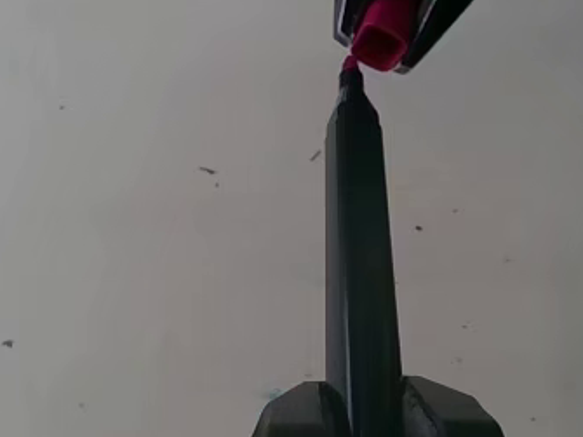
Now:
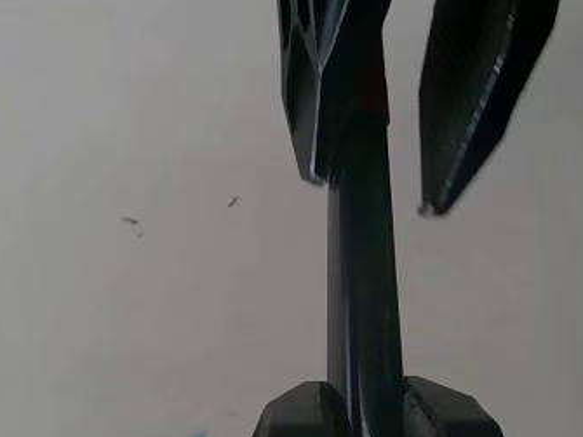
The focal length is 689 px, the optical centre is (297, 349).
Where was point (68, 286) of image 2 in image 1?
[142, 233]
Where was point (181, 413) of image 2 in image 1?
[257, 369]
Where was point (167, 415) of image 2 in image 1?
[242, 370]
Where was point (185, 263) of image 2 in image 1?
[264, 214]
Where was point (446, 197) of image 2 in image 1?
moved
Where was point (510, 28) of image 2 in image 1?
moved
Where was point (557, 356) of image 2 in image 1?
out of view
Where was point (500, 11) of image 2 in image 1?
moved
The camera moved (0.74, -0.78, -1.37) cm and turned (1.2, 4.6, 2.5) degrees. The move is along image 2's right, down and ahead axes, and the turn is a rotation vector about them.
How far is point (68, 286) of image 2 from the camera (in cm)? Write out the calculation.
Match in image 1: (142, 233)
Lens distortion: small
Corrected for the turn = (142, 233) rotated by (-1.2, -4.6, -2.5) degrees = (79, 254)
Shift in y = 254 - 286 = -32 px
Pixels from centre = 254 - 349 = -95 px
Depth = (focal length * move down - pixels from centre * move ahead) / shift = (689 * (-0.78) - (-95) * (-1.37)) / (-32) = (-537.42 - 130.15) / (-32) = -667.57 / (-32) = 20.9 cm
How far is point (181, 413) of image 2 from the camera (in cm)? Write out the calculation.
Match in image 1: (257, 369)
Lens distortion: small
Corrected for the turn = (257, 369) rotated by (-1.2, -4.6, -2.5) degrees = (202, 387)
Shift in y = 387 - 413 = -26 px
Pixels from centre = 387 - 349 = 38 px
Depth = (focal length * move down - pixels from centre * move ahead) / shift = (689 * (-0.78) - 38 * (-1.37)) / (-26) = (-537.42 - (-52.06)) / (-26) = -485.36 / (-26) = 18.7 cm
